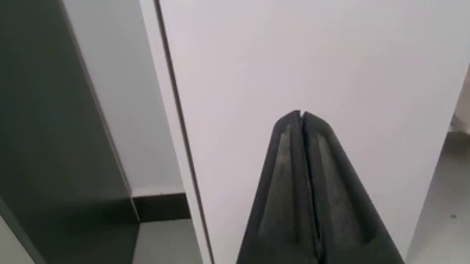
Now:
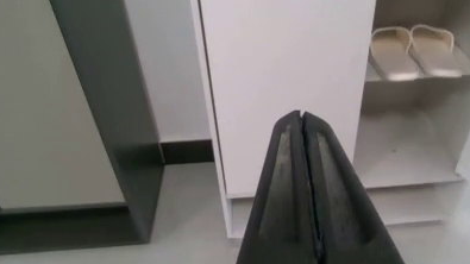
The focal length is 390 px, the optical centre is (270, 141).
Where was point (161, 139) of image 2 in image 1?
[133, 193]
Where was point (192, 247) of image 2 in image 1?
out of view
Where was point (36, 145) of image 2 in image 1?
out of view
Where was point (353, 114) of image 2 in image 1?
[419, 191]
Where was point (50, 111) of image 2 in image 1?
out of view
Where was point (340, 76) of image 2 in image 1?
[407, 139]
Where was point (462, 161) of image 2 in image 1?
out of view
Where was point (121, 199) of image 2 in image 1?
out of view
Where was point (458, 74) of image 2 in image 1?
out of view
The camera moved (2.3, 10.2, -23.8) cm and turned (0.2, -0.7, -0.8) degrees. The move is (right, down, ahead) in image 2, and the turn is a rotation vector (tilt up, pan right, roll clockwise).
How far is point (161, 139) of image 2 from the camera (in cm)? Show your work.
Match in image 1: (133, 193)
Lens distortion: small
Corrected for the turn = (133, 193) rotated by (-0.2, 0.7, 0.8) degrees = (138, 192)
Shift in y = 192 − 139 = 53 px
Pixels from centre = 192 − 141 = 51 px
Depth = (focal length × move down − pixels from centre × move ahead) / shift = (390 × 10.2 − 51 × (-23.8)) / 53 = (3978 − (-1213.8)) / 53 = 5191.8 / 53 = 98.0 cm
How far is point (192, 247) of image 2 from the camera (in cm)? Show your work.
Match in image 1: out of view, so can't triangulate
Depth by eye ≈ 81.6 cm
